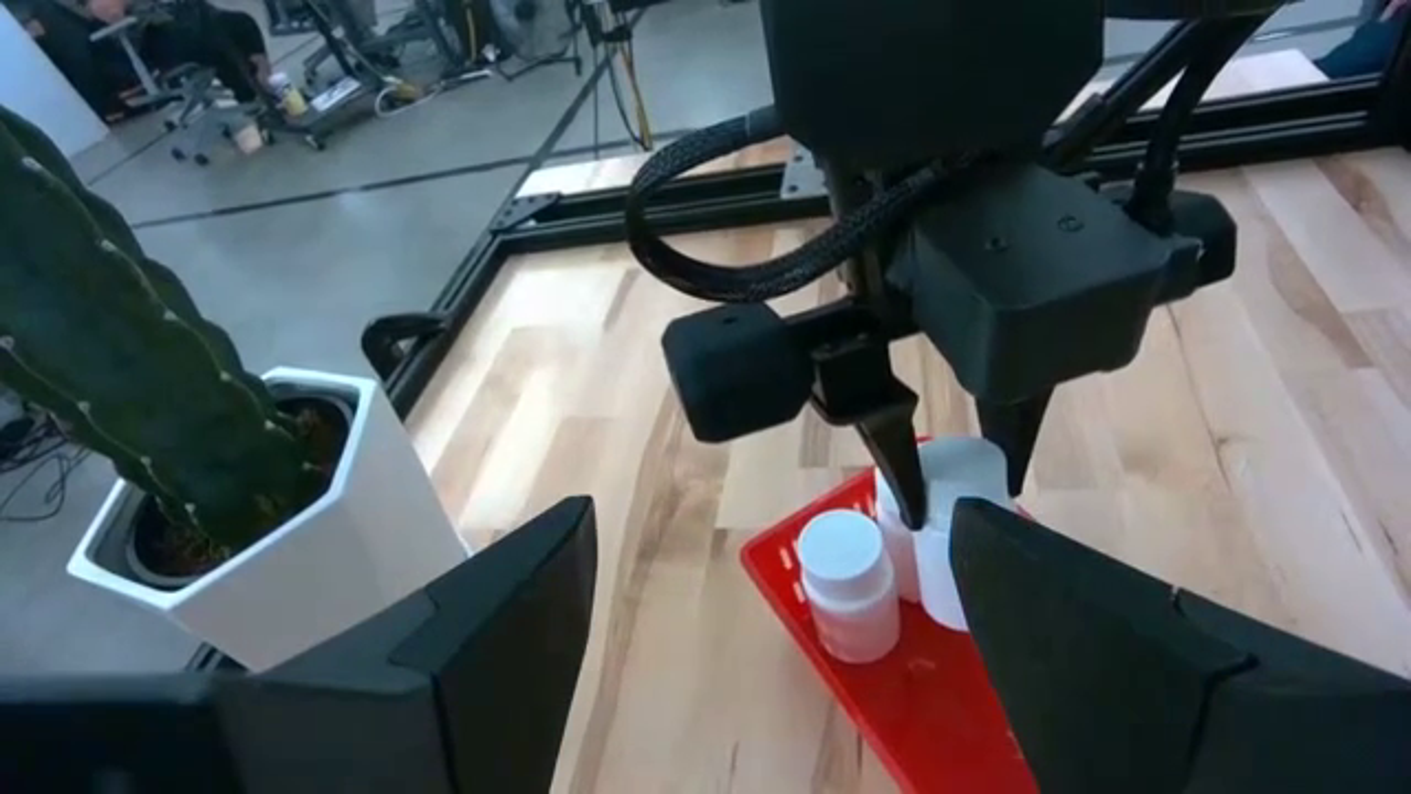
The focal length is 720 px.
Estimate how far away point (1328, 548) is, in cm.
33.6
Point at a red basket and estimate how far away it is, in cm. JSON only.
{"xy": [918, 698], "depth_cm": 32.6}
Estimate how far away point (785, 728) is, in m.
0.33
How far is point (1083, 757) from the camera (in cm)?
7.5
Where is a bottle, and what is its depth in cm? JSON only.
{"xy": [849, 585], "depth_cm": 30.1}
